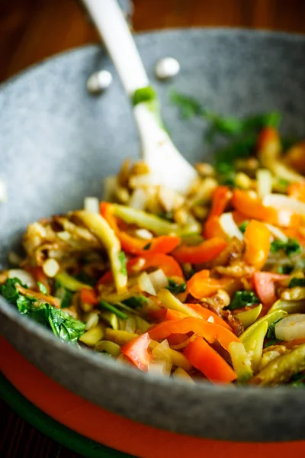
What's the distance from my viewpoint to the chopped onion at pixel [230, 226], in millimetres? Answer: 528
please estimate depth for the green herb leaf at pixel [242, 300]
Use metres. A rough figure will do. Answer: 0.49
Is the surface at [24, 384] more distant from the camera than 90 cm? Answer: Nope
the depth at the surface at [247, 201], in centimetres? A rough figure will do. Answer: 54
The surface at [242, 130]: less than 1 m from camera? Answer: Yep
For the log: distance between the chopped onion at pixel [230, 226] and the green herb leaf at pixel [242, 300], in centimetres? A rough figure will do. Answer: 6
